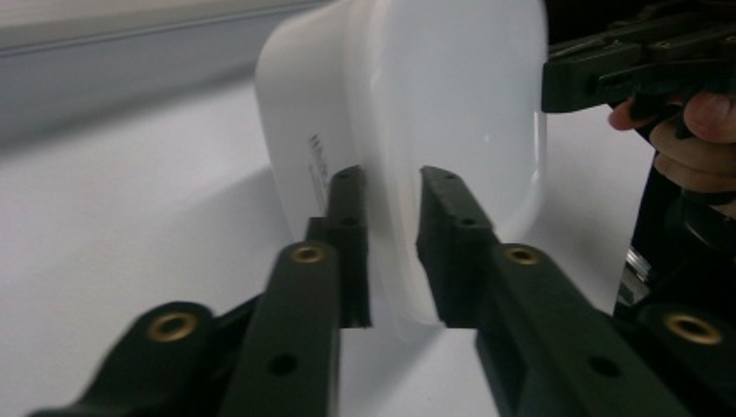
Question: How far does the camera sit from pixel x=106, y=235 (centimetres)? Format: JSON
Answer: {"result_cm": 13.8}

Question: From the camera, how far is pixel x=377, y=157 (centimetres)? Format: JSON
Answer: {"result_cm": 11.6}

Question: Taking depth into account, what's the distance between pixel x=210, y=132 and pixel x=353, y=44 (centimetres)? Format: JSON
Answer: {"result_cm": 10.2}

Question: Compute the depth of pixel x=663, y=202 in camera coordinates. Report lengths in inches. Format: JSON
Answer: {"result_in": 14.7}

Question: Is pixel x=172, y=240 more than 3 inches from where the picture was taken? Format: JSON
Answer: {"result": true}

